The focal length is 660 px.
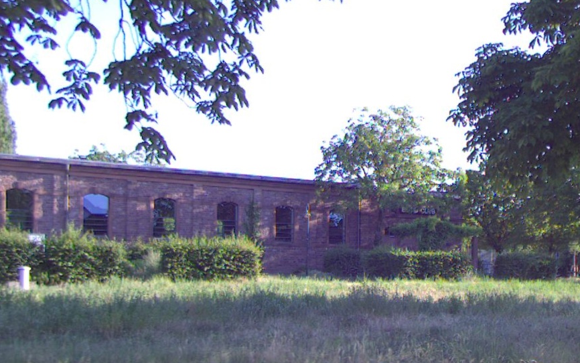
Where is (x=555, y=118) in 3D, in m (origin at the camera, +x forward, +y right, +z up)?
(9.96, 4.12, 0.96)

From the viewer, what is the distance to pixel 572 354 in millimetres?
7877

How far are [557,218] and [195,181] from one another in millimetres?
29777

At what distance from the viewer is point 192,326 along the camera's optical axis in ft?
28.5

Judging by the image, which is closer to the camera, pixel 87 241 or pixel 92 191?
pixel 87 241

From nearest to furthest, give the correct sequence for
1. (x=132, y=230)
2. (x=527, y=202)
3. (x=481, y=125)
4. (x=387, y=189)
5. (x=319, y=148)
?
(x=481, y=125)
(x=132, y=230)
(x=387, y=189)
(x=319, y=148)
(x=527, y=202)

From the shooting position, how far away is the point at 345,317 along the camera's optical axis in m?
9.30

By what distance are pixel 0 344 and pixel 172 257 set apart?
24507 millimetres

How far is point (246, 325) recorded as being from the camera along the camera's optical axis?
866cm

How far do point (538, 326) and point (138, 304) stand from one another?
19.9 ft

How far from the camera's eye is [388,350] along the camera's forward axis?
6803mm

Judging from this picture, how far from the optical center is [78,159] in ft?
144

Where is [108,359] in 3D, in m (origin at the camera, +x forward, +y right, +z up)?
(6.40, -1.71, -1.63)

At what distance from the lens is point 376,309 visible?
10.6 metres

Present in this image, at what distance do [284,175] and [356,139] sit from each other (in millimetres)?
5987

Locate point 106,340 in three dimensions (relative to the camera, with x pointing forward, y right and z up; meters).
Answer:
(7.27, -1.94, -1.65)

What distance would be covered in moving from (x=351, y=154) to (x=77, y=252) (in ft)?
76.8

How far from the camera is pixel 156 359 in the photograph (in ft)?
21.2

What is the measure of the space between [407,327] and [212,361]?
9.82 ft

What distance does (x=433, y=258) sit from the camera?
36415 mm

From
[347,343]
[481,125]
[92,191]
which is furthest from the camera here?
[92,191]

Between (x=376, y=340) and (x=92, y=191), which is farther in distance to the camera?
(x=92, y=191)

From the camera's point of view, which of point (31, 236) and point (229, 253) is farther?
point (229, 253)
